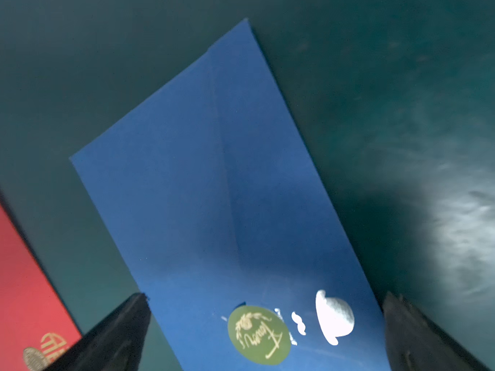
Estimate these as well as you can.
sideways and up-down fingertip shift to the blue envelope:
2.8 centimetres left; 3.6 centimetres up.
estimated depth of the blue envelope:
10.6 centimetres.
